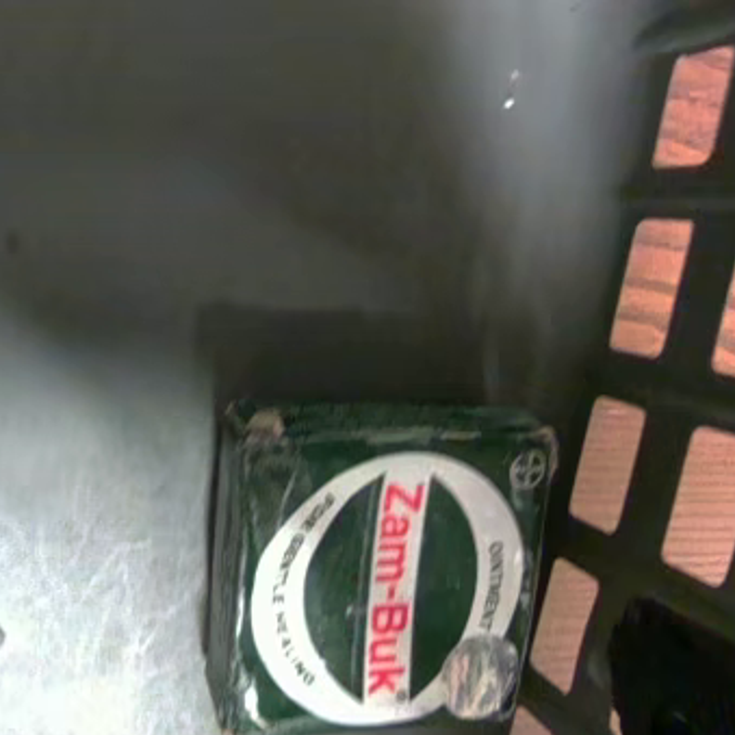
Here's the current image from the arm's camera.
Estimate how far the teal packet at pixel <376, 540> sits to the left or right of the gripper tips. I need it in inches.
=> 0.8 in right
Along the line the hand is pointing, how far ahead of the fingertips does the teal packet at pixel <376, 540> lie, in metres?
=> 0.037 m
